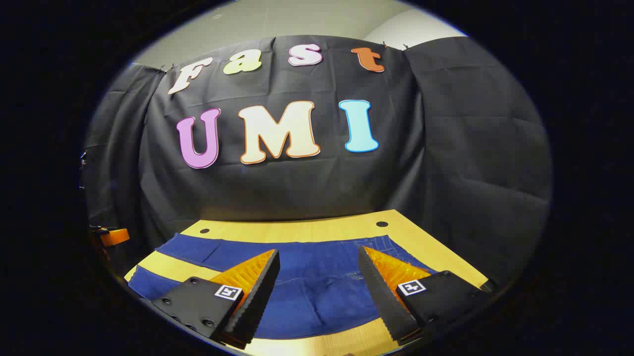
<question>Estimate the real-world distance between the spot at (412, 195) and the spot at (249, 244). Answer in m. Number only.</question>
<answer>0.778</answer>
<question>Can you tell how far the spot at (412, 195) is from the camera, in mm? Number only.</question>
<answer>700</answer>
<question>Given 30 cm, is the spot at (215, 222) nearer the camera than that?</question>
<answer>nope</answer>
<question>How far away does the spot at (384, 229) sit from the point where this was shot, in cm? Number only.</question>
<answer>53.9</answer>
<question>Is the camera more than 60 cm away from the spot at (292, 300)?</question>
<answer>nope</answer>
